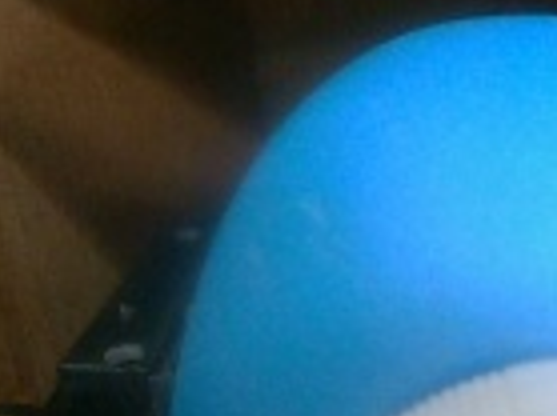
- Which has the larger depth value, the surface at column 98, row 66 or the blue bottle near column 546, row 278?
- the surface at column 98, row 66
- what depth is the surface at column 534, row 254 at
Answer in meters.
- Looks like 0.069 m.
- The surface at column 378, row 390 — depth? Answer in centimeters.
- I'd estimate 7.0 cm.
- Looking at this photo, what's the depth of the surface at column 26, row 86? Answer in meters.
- About 0.104 m from the camera.
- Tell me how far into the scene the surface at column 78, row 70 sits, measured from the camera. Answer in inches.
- About 4.6 in.
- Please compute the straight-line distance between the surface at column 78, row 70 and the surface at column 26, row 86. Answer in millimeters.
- I'd say 14 mm.
